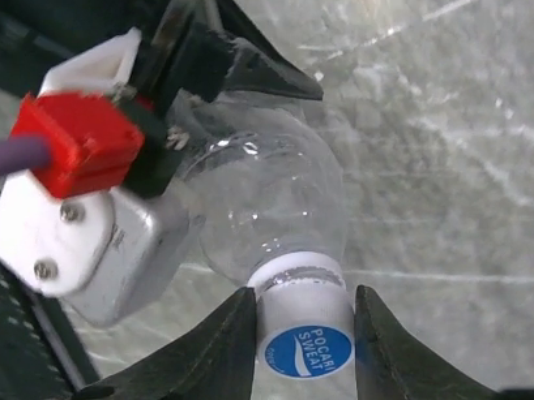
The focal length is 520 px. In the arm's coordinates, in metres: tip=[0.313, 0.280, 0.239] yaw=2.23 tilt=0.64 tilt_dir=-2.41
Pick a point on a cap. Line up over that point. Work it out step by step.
Cap: at (304, 306)
Going straight down, the gripper lands at: (303, 299)
Error right in the picture: about 0.002 m
Error up in the picture: about 0.001 m
Picture right, in the arm's axes = (cos(yaw), sin(yaw)) = (cos(2.23), sin(2.23)) = (-0.612, 0.790)
Picture up, in the arm's axes = (-sin(yaw), cos(yaw)) = (-0.790, -0.612)
Move = error right * picture right + error up * picture up = 0.002 * (-0.612, 0.790) + 0.001 * (-0.790, -0.612) = (-0.002, 0.001) m
New position = tip + move = (0.313, 0.280) + (-0.002, 0.001) = (0.311, 0.281) m
Length of the move = sqrt((-0.002)^2 + 0.001^2) = 0.002 m
Lined up before the move (within 0.02 m)? 0.002 < 0.02, so yes
